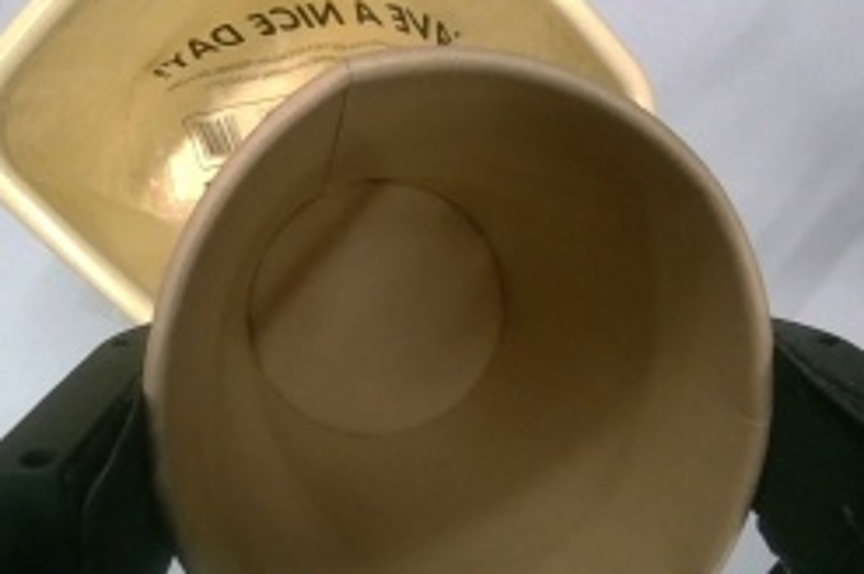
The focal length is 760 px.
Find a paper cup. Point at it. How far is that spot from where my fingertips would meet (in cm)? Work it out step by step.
Where the fingertips would meet: at (456, 366), depth ≈ 11.4 cm
Paper cup: at (456, 369), depth ≈ 15.6 cm
Ahead = object depth - fingertip depth = 15.6 - 11.4 = 4.2 cm
Right of the fingertips ≈ 0.4 cm
Down from the fingertips ≈ 0.3 cm
Distance = √(ahead² + right² + down²) = √(4.2² + 0.4² + 0.3²) = 4.2 cm
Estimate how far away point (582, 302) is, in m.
0.113
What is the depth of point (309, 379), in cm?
15.3
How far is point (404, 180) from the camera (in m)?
0.144
